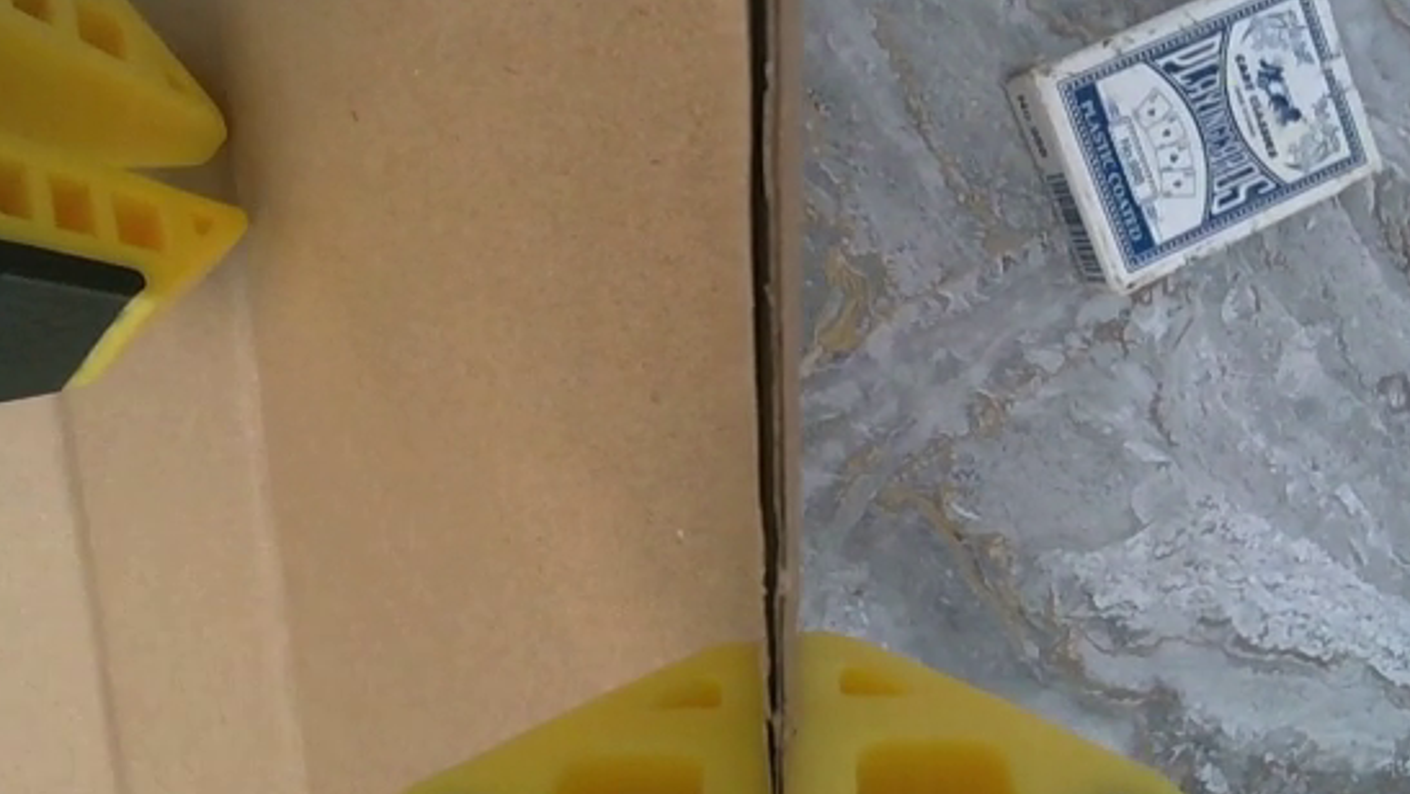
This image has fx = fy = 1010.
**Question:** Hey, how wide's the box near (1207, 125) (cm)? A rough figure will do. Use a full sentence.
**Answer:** Side to side, the width of the box near (1207, 125) is about 6 cm.

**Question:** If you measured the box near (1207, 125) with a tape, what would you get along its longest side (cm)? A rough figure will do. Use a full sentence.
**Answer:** The estimate for the length of the box near (1207, 125) is 9 cm.

